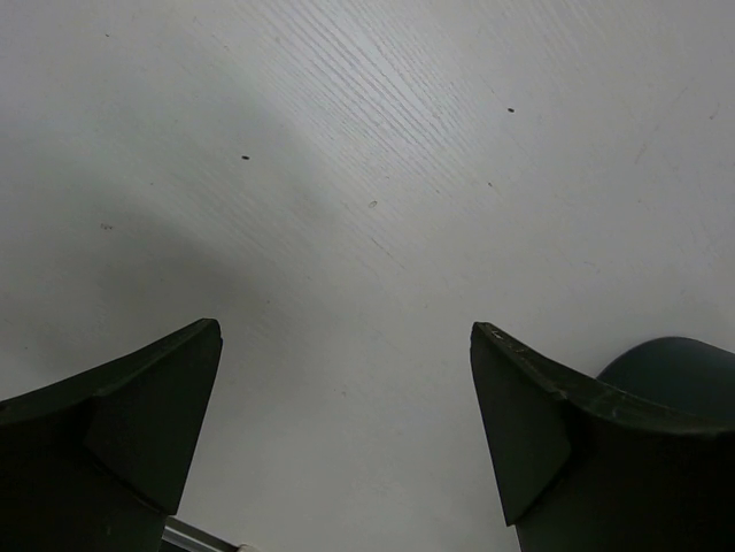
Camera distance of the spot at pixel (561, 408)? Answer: ~3.2 inches
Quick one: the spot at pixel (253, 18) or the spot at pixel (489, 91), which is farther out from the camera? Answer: The spot at pixel (489, 91)
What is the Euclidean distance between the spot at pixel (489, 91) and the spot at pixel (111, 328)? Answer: ~9.9 inches
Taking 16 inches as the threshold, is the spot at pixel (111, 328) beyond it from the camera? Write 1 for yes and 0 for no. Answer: 0
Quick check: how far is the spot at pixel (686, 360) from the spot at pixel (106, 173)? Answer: ~15.0 inches
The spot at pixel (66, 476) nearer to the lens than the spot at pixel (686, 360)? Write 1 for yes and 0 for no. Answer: 1
